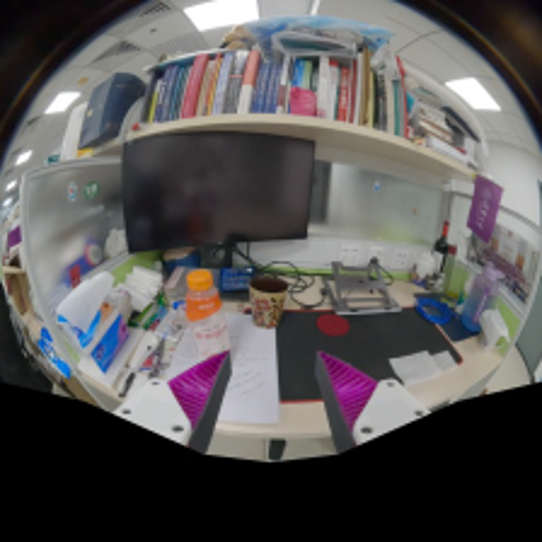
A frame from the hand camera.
Compared with the point at 298,395, is the point at 383,289 farther from the camera?
Yes.
Between the point at 332,289 and the point at 291,393, what's closest to the camera? Reply in plain English.
The point at 291,393.
quick q: the point at 158,291 farther from cam than the point at 364,170?
No.
Q: distance between the point at 298,395 and the point at 158,291? Reply in plain English.
About 45.3 cm apart.
please estimate depth for the point at 400,114
Reply in plain English.
About 35.7 cm from the camera.
Can you measure the point at 364,170 to the point at 332,289? Reply in plain English.
roughly 44.3 cm
